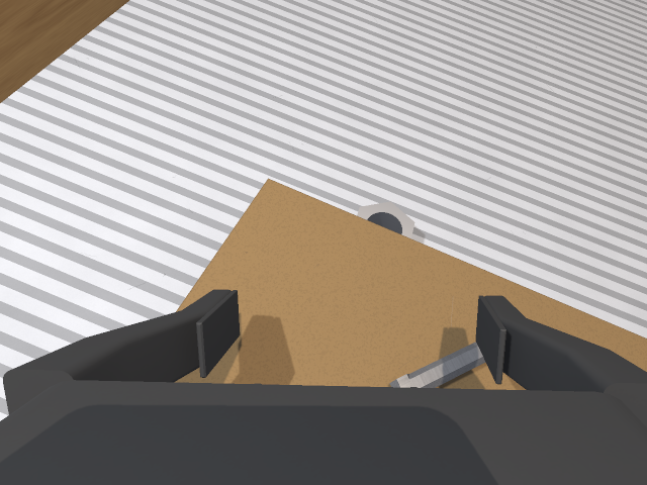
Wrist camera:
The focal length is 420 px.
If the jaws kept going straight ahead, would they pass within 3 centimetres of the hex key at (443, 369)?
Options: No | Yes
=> No
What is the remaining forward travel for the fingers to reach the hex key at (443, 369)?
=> 1.1 centimetres
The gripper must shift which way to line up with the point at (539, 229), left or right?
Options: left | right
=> right
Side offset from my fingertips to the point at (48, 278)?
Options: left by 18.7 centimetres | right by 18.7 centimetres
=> left by 18.7 centimetres
